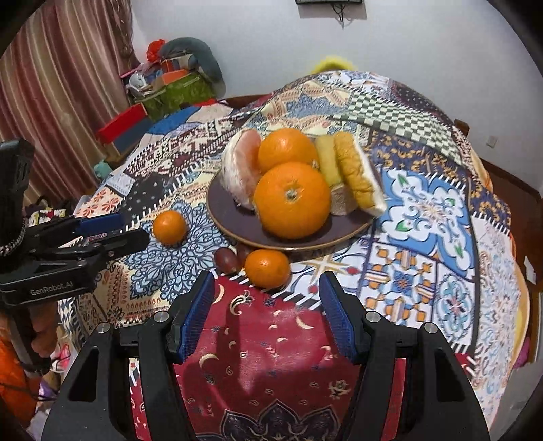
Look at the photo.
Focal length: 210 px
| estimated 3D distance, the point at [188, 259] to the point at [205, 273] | 9 centimetres |
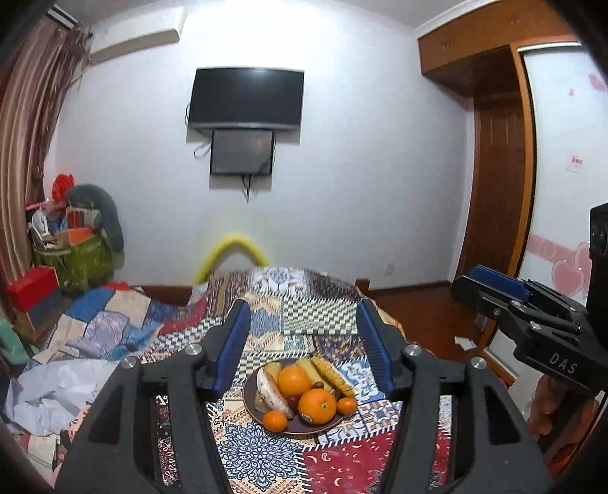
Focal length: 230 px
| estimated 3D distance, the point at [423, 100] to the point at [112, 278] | 295 centimetres |
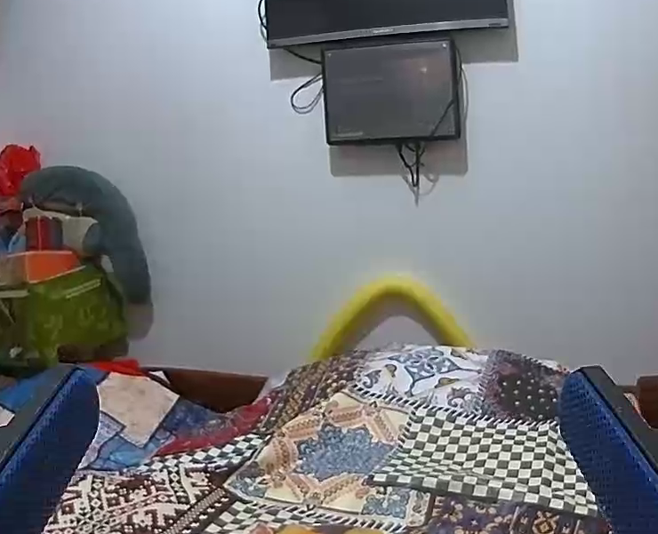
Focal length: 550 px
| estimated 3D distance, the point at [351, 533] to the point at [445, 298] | 124 centimetres |
